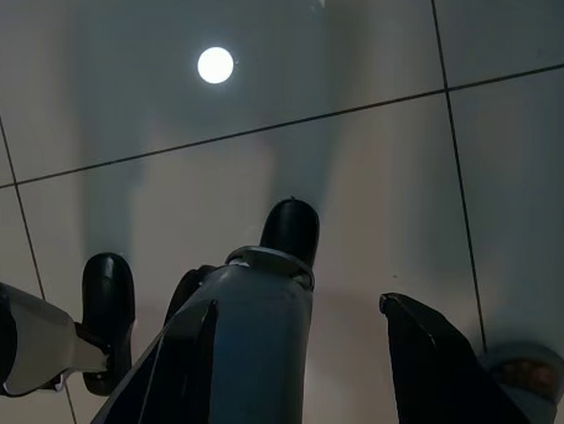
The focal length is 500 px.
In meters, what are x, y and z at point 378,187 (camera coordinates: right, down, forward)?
(0.113, -0.028, 0.601)

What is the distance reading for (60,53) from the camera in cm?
63.0

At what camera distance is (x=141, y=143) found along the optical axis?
0.629 metres

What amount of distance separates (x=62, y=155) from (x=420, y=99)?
0.451 metres

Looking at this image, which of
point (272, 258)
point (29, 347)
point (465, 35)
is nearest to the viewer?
point (272, 258)

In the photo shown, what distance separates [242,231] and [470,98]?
30.6 cm

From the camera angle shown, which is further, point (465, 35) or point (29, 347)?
point (465, 35)

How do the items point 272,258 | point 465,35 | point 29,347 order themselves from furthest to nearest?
point 465,35, point 29,347, point 272,258

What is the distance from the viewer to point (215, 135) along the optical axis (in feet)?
2.025

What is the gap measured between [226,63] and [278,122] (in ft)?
0.308

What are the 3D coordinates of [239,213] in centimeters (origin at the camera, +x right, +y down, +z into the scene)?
(-5.3, 0.2, 62.2)

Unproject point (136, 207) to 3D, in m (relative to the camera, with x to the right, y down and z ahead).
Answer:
(-0.187, -0.006, 0.638)

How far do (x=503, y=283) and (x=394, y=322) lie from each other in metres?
0.541

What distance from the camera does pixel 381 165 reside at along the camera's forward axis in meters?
0.599

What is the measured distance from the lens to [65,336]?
451mm

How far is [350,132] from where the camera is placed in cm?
60.1

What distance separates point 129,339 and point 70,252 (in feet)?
0.462

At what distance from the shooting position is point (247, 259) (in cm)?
28.6

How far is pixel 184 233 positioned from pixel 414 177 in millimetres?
289

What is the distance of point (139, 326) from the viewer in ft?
2.142

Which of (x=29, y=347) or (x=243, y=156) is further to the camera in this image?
(x=243, y=156)

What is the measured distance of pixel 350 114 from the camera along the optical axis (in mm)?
600
